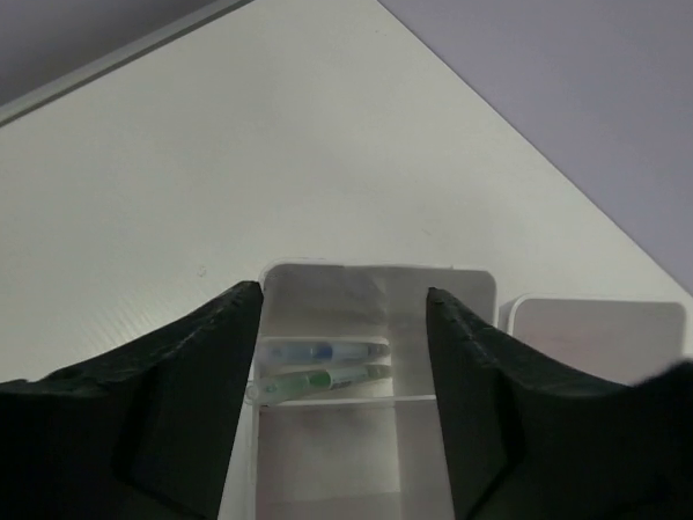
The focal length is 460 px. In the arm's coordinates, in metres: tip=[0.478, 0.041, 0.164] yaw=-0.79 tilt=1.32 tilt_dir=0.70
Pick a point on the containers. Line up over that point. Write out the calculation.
Containers: at (376, 290)
Where the gripper would land: (276, 367)
Gap right in the picture ≈ 0.022 m
Gap up in the picture ≈ 0.014 m
Picture right, in the arm's axes = (cos(yaw), sin(yaw)) = (cos(-0.79), sin(-0.79)) = (0.704, -0.710)
Picture up, in the arm's axes = (-sin(yaw), cos(yaw)) = (0.710, 0.704)
Move = gap right × picture right + gap up × picture up = 0.022 × (0.704, -0.710) + 0.014 × (0.710, 0.704) = (0.025, -0.006) m
Target = tip + move = (0.478, 0.041) + (0.025, -0.006) = (0.503, 0.035) m
Distance to move = √(0.025² + (-0.006)²) = 0.026 m
Lined up before the move (within 0.02 m)? 0.026 ≥ 0.02, so no
